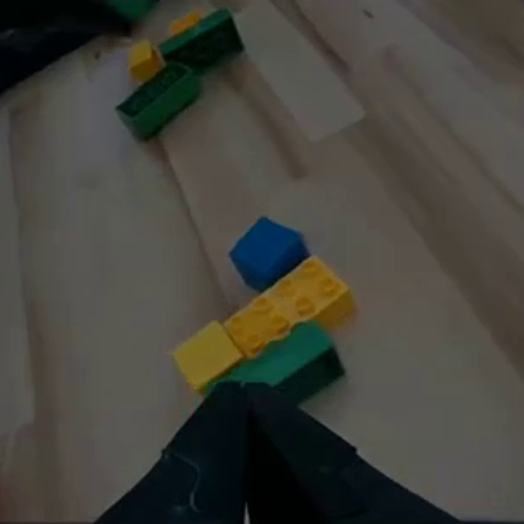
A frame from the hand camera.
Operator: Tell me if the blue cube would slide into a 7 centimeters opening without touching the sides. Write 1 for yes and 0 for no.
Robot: 1
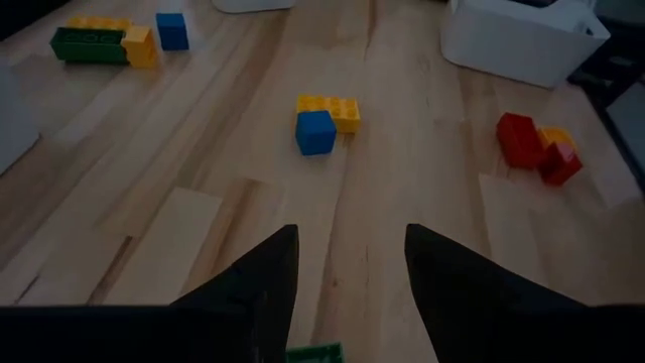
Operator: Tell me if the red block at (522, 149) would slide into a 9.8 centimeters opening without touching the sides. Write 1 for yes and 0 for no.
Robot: 1
